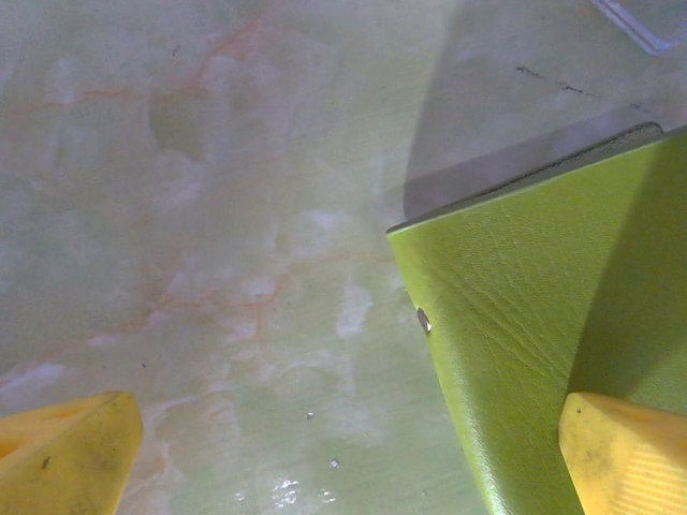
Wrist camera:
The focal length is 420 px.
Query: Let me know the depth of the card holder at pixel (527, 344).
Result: approx. 91 mm
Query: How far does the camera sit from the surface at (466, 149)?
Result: approx. 108 mm
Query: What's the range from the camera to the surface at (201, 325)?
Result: approx. 107 mm
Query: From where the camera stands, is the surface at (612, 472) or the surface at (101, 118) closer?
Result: the surface at (612, 472)
